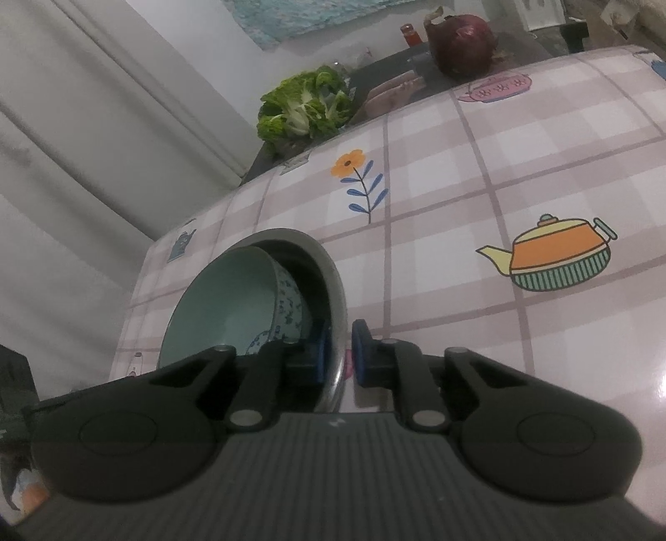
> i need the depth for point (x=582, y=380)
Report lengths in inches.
4 in.
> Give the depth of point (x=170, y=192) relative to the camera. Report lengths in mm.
1334 mm.
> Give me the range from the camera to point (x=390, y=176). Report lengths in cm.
24 cm.
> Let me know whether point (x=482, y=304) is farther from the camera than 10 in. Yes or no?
No.
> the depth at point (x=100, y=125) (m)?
1.02 m.
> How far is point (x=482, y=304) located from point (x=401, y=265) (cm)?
6 cm.
